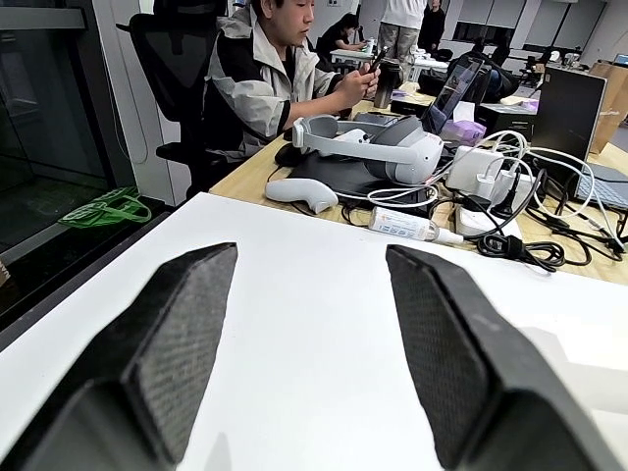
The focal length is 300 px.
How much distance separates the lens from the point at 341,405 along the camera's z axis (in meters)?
0.249

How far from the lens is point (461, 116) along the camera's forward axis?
937mm

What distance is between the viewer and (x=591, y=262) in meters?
0.471

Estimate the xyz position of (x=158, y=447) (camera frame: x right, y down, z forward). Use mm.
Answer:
(-30, 39, 57)

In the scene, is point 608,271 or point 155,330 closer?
point 155,330

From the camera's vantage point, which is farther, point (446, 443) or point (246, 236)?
point (246, 236)

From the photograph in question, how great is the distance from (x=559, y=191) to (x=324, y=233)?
0.584 meters

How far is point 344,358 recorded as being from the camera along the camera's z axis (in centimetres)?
28.5

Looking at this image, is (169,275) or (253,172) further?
(253,172)

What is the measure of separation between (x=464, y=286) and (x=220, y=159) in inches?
42.54

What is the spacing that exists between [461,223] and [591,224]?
11.85 inches

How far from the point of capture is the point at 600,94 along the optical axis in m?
0.578

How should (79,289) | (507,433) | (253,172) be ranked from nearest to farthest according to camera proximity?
(507,433)
(79,289)
(253,172)

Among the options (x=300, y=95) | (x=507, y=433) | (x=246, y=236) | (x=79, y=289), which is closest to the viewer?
(x=507, y=433)

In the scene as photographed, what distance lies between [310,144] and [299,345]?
0.418 meters

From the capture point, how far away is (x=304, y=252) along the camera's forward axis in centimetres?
41.5

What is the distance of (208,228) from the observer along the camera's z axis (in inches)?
17.33

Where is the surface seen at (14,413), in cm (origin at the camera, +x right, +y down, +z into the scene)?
(-22.4, 12.8, 21.8)

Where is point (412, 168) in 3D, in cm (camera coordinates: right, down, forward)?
(17.7, -13.3, 52.3)

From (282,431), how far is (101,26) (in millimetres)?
1626

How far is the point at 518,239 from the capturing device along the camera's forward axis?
445mm

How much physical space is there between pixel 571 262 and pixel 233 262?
0.566 metres

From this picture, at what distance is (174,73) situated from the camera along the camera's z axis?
101.1 cm
